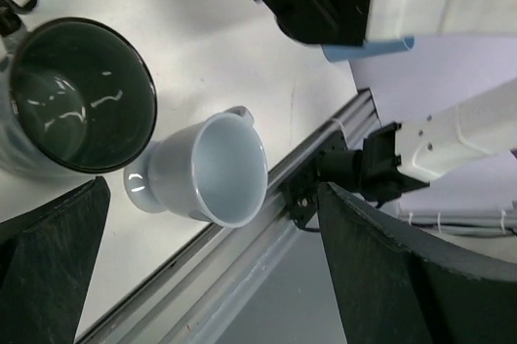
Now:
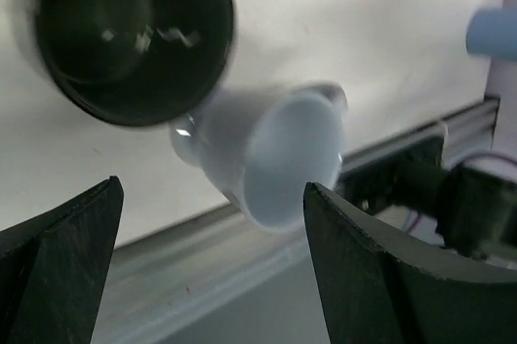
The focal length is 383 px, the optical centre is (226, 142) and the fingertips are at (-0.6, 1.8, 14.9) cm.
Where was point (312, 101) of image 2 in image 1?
[225, 118]
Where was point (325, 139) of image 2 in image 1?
[247, 144]
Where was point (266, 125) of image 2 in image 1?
[199, 148]
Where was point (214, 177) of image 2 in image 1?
[175, 205]
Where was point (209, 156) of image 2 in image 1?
[164, 189]
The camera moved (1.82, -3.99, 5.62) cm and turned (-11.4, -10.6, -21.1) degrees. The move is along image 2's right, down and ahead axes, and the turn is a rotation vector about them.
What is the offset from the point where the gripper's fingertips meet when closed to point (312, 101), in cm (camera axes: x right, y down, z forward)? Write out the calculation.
Match in image 1: (225, 118)
Lens distortion: small
Without the rotation = (225, 118) rotated by (11.4, 10.6, 21.1) degrees = (320, 55)
Shift in y = 55 - 101 = -46 px
Pixels from centre = 55 - 142 = -87 px
Depth = (focal length · move down - pixels from centre · move ahead) / shift = (383 · (-3.99) - (-87) · 5.62) / (-46) = (-1528.17 - (-488.94)) / (-46) = -1039.23 / (-46) = 22.6 cm
Right of the camera = (x - centre x) · depth / focal length = (312 - 226) · 22.6 / 383 = 5.1 cm
Down from the camera = (y - centre y) · depth / focal length = (101 - 142) · 22.6 / 383 = -2.4 cm
Offset = (right, down, depth) - fingertips = (5.1, -2.4, 22.6) - (-0.6, 1.8, 14.9) = (5.7, -4.2, 7.7) cm
Between the fingers? no
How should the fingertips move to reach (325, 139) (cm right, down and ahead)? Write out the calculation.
Match in image 1: (247, 144)
Lens distortion: small
Without the rotation = (247, 144) rotated by (11.4, 10.6, 21.1) degrees = (331, 89)
Shift in y = 89 - 139 = -50 px
Pixels from centre = 89 - 142 = -53 px
Depth = (focal length · move down - pixels from centre · move ahead) / shift = (383 · (-3.99) - (-53) · 5.62) / (-50) = (-1528.17 - (-297.86)) / (-50) = -1230.31 / (-50) = 24.6 cm
Right of the camera = (x - centre x) · depth / focal length = (325 - 226) · 24.6 / 383 = 6.4 cm
Down from the camera = (y - centre y) · depth / focal length = (139 - 142) · 24.6 / 383 = -0.2 cm
Offset = (right, down, depth) - fingertips = (6.4, -0.2, 24.6) - (-0.6, 1.8, 14.9) = (7.0, -2.0, 9.7) cm
Between the fingers? no
